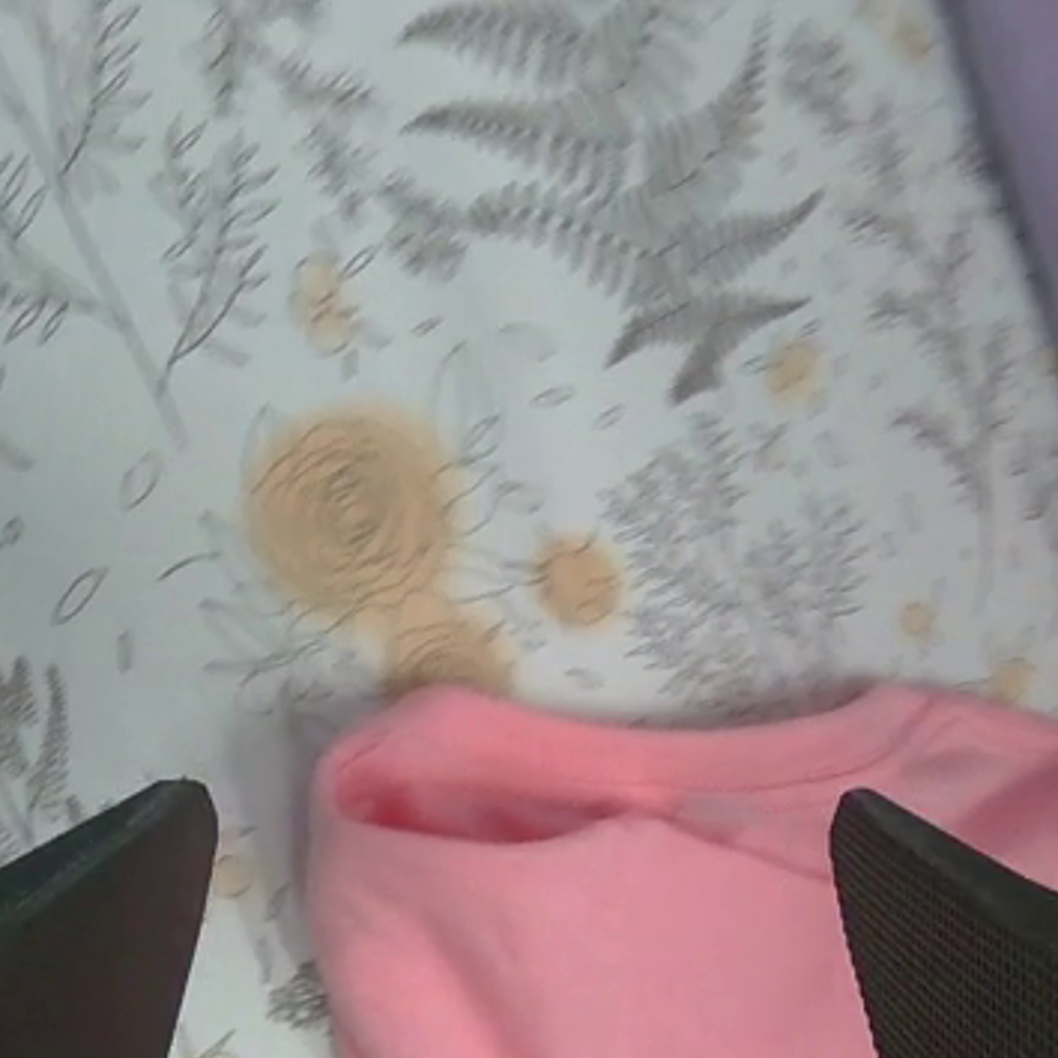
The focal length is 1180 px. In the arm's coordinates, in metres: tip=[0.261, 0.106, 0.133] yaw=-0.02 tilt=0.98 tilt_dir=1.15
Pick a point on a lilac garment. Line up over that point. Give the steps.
Lilac garment: pixel (1035, 7)
Spot straight below the gripper: (259, 755)
Error right in the image ≈ 0.188 m
Error up in the image ≈ 0.188 m
Image right, in the arm's axes = (cos(yaw), sin(yaw)) = (cos(-0.02), sin(-0.02)) = (1.000, -0.020)
Image up, in the arm's axes = (-sin(yaw), cos(yaw)) = (0.020, 1.000)
Move = error right × image right + error up × image up = 0.188 × (1.000, -0.020) + 0.188 × (0.020, 1.000) = (0.192, 0.184) m
Target = tip + move = (0.261, 0.106) + (0.192, 0.184) = (0.453, 0.290) m
Length of the move = √(0.192² + 0.184²) = 0.266 m
Lined up to begin with (within 0.02 m)? 0.266 ≥ 0.02, so no
